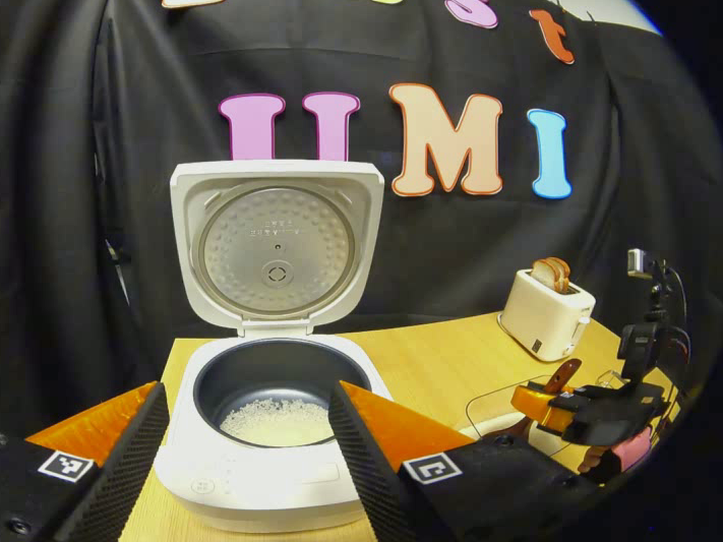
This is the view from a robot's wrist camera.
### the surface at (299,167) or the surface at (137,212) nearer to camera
The surface at (299,167).

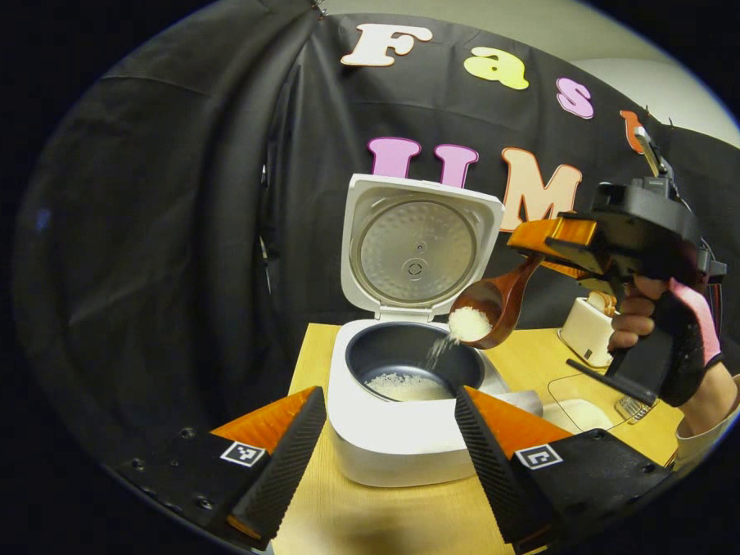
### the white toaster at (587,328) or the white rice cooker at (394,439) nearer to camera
The white rice cooker.

